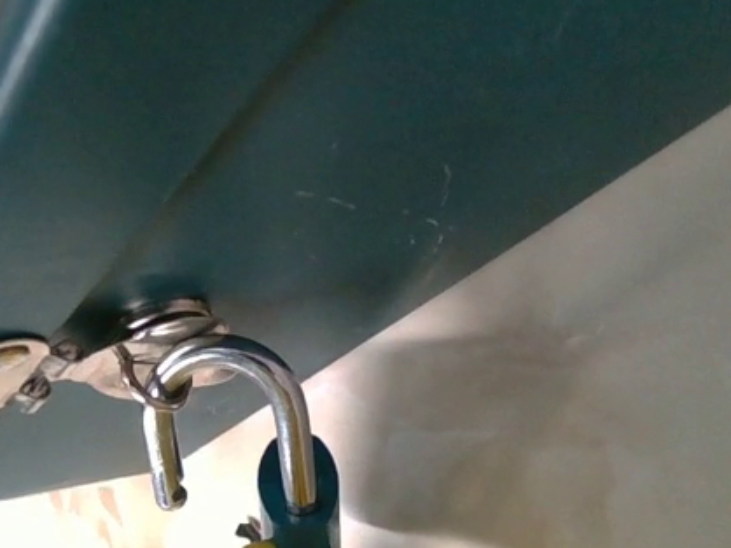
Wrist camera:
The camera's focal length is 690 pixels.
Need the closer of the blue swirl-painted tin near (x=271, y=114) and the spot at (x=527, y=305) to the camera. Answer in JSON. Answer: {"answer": "blue swirl-painted tin near (x=271, y=114)"}
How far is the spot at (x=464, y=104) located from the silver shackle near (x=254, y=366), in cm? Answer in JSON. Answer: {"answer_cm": 4}
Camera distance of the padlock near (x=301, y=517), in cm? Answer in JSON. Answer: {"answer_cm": 9}
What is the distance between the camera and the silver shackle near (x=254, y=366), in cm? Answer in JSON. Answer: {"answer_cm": 8}
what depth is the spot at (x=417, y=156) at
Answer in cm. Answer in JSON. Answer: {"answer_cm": 7}
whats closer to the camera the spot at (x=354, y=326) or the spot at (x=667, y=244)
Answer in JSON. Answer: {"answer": "spot at (x=667, y=244)"}
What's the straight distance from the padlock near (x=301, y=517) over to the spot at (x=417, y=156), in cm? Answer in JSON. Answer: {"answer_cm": 5}
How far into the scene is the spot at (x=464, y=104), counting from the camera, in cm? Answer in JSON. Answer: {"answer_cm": 6}
